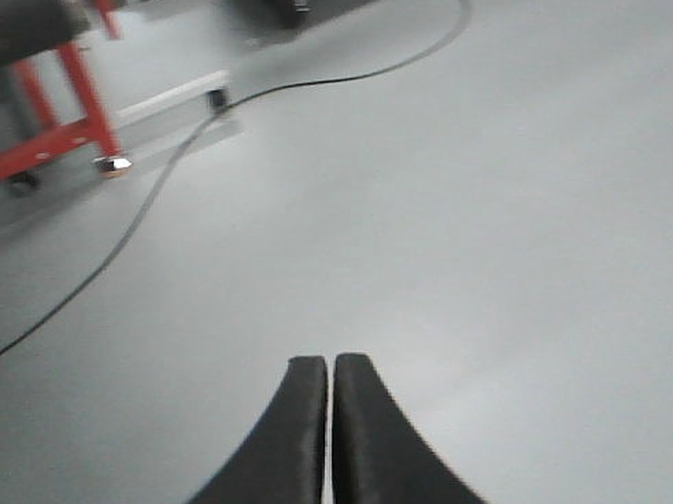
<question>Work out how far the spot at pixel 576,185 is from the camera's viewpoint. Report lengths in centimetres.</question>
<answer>146.6</answer>
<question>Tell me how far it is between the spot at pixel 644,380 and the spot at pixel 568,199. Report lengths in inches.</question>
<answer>16.7</answer>
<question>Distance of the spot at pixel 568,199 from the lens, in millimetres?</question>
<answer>1447</answer>
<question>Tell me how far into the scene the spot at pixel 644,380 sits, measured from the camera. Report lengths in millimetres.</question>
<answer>1191</answer>
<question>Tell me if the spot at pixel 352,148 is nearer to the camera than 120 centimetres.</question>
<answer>No</answer>
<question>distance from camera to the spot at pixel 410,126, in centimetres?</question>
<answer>160.5</answer>
